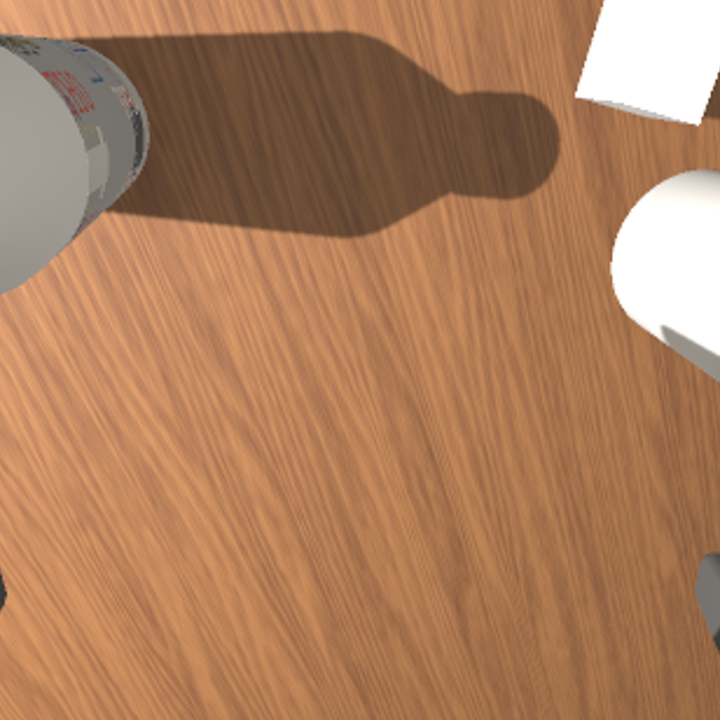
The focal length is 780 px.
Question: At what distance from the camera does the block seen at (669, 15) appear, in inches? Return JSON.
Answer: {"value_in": 11.3}

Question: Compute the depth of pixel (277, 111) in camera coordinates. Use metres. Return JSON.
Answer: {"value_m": 0.329}

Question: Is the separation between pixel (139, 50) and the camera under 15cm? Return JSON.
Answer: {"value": false}

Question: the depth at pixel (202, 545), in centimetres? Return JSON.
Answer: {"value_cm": 39.8}

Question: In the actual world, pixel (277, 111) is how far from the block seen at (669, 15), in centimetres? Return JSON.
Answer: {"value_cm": 15.6}

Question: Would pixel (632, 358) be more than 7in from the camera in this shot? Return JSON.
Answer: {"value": true}

